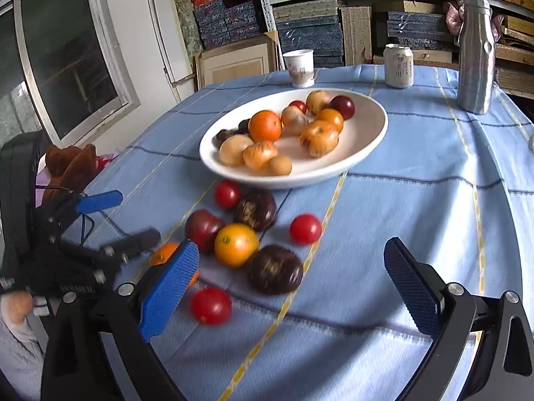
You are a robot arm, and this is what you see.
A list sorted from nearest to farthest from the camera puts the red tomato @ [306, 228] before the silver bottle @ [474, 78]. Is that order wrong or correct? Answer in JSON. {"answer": "correct"}
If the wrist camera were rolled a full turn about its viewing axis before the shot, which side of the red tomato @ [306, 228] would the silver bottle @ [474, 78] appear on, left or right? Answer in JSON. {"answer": "right"}
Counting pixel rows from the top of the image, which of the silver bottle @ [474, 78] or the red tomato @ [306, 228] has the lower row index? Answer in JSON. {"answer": "the silver bottle"}
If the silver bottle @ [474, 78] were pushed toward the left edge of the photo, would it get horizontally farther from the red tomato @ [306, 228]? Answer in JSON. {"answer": "no"}
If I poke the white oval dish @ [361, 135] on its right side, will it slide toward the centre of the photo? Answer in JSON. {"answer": "yes"}
